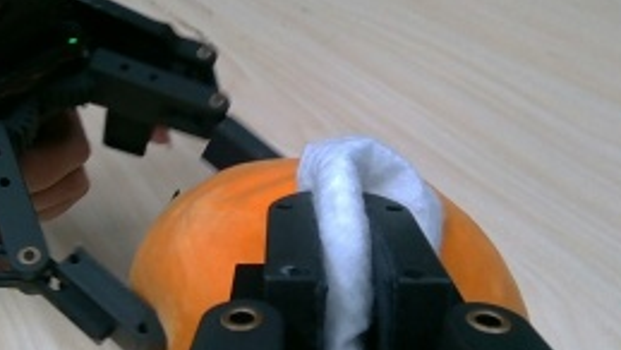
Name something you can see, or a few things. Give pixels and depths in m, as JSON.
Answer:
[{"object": "toy", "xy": [212, 226], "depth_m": 0.116}, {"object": "folded wipe", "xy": [351, 180], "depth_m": 0.099}]

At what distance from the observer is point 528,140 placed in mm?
312

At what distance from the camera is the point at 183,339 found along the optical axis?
0.10 metres

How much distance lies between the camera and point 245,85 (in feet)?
1.19

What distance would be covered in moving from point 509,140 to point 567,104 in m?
0.05

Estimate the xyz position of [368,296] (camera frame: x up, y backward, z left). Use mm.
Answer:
(-20, -84, -9)

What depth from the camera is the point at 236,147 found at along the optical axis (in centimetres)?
18.6

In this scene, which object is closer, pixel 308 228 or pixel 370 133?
pixel 308 228

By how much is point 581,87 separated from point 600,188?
3.42 inches

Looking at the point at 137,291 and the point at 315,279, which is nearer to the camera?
the point at 315,279

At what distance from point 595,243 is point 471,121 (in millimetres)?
102

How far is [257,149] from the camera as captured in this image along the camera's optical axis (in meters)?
0.19

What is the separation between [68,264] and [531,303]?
0.20m

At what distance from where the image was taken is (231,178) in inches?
5.45

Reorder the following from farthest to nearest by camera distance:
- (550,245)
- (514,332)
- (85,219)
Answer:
1. (85,219)
2. (550,245)
3. (514,332)

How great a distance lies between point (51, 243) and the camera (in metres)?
0.28

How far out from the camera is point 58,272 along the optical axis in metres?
0.14

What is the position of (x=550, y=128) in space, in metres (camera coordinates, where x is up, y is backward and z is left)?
(0.028, -0.319, -0.142)
